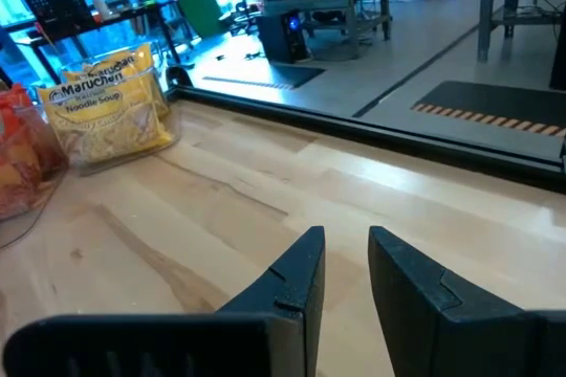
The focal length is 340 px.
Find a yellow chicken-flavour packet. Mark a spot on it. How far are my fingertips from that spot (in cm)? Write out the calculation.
Where the fingertips would meet: pixel (354, 246), depth ~ 10.9 cm
Yellow chicken-flavour packet: pixel (100, 108), depth ~ 45.1 cm
Forward = object depth - fingertip depth = 45.1 - 10.9 = 34.2 cm
Right of the fingertips ~ -30.5 cm
Down from the fingertips ~ -12.5 cm
Distance = sqrt(forward**2 + right**2 + down**2) = sqrt(34.2**2 + (-30.5)**2 + (-12.5)**2) = 47.5 cm
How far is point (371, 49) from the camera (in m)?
3.437
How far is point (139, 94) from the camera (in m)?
0.467
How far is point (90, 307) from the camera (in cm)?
26.8
